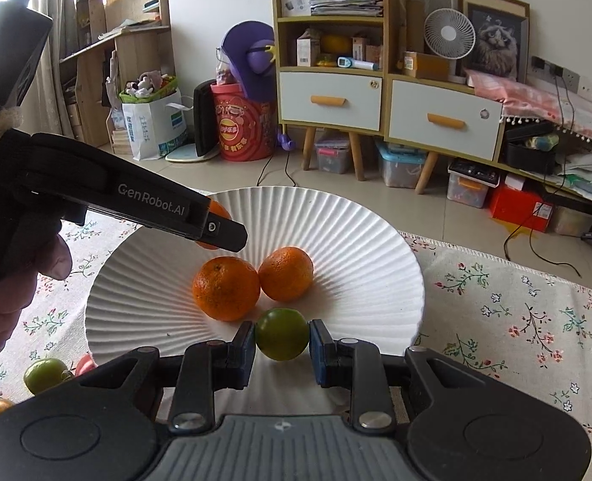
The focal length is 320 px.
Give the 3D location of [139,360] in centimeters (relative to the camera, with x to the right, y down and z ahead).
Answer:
(-4.4, 3.3, 7.6)

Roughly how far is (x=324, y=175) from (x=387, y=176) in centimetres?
23.7

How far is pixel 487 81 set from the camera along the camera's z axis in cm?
76.7

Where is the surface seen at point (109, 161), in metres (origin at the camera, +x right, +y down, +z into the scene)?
(-0.063, -0.028, 0.093)

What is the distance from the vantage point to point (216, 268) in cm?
18.7

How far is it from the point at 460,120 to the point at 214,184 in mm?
895

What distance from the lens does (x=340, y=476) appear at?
4.0 cm

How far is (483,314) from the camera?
20.4 cm

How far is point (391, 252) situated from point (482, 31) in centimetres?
116.1

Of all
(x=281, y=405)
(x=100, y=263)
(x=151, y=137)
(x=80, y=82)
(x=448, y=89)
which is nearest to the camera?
(x=281, y=405)

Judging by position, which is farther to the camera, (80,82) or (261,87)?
(80,82)

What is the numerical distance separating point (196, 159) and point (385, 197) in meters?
0.82

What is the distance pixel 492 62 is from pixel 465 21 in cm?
22.0

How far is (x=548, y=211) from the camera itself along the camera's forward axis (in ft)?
2.69

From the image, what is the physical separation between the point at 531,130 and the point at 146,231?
3.380 ft

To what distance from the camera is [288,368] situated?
151mm

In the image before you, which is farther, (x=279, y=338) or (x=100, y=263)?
(x=100, y=263)

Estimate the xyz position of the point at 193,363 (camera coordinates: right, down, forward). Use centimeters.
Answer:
(-2.8, 3.3, 7.8)

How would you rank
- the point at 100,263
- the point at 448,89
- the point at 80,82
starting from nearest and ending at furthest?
the point at 100,263 < the point at 448,89 < the point at 80,82

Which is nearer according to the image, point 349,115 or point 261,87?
point 349,115

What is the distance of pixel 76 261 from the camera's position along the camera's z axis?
0.867 feet

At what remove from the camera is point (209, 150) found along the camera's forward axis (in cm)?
135.8

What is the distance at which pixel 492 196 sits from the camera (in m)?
0.95
